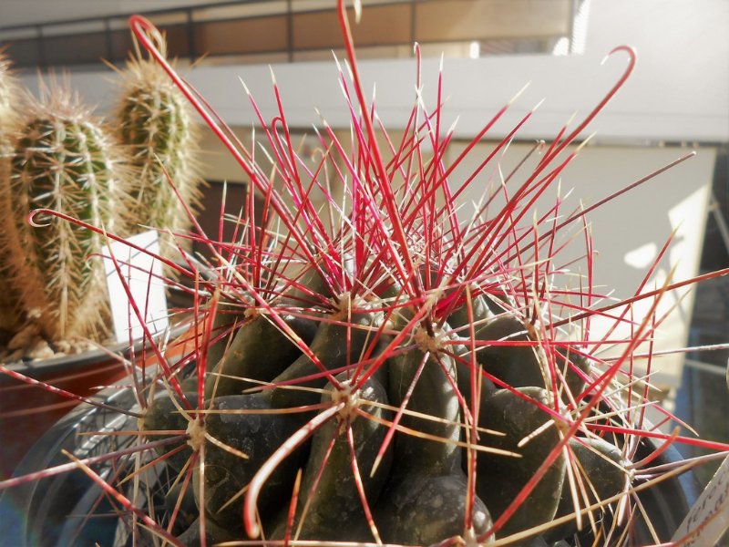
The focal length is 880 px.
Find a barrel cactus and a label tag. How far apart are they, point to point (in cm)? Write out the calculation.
Barrel cactus: at (159, 150), depth: about 45.8 cm
Label tag: at (138, 286), depth: about 36.4 cm
Offset across the image: about 7.1 cm
Depth offset = 45.8 - 36.4 = 9.4 cm
Straight-line distance = sqrt(offset across the image^2 + depth offset^2) = sqrt(7.1^2 + 9.4^2) = 11.8 cm
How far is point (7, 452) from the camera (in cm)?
35.4
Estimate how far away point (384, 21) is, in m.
0.59
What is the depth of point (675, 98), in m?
0.48
